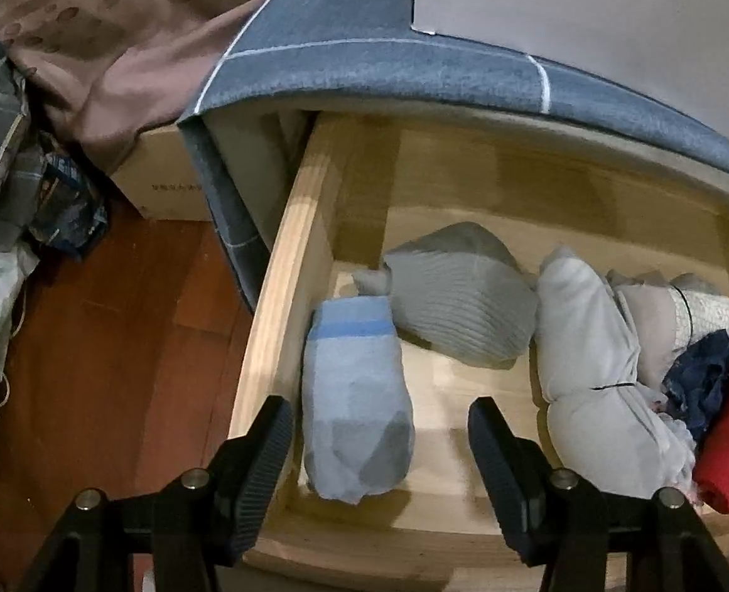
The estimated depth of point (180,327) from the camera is 0.574 metres.
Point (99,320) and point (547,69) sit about 0.734 metres from each other.
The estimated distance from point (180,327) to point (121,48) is 0.470 metres.
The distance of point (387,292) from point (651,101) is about 0.164 metres.
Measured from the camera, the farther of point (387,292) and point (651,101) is point (387,292).
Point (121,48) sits 0.426 metres from the camera.
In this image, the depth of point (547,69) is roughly 0.115 metres.
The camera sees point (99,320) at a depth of 0.585 metres.
